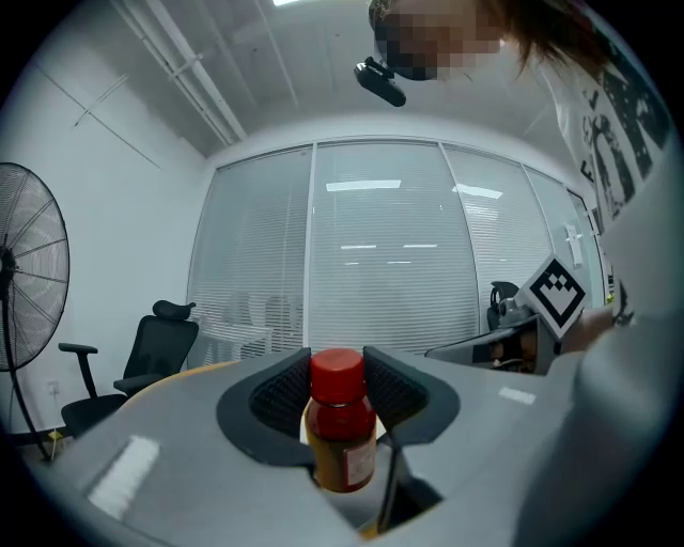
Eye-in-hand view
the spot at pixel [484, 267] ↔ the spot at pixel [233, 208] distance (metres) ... 1.942
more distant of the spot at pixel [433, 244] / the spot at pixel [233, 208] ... spot at pixel [233, 208]
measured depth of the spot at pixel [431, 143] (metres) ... 1.082
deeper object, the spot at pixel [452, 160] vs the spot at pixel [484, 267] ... spot at pixel [452, 160]
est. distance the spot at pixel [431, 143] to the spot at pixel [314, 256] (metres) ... 1.422
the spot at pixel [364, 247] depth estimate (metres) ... 0.983
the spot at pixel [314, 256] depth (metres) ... 1.001
